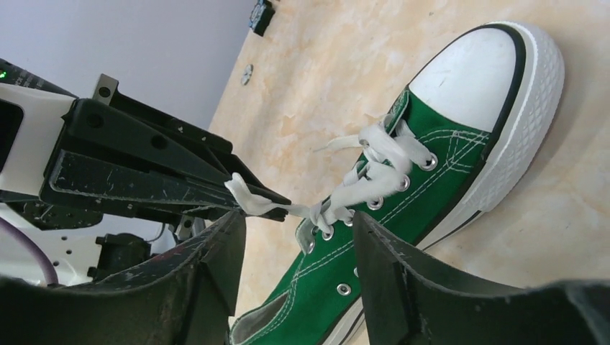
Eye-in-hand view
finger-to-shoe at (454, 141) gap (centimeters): 8.6
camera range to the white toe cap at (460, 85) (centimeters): 15.7
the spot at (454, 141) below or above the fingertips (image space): above
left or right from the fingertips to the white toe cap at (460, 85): right
